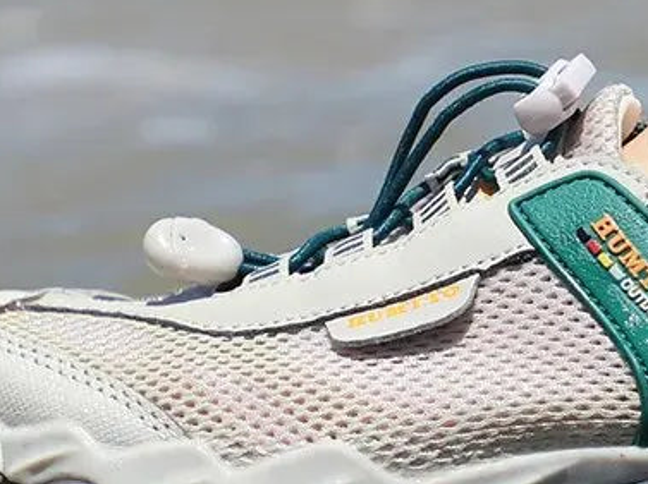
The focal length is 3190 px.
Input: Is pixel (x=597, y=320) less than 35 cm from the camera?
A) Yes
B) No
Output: B) No
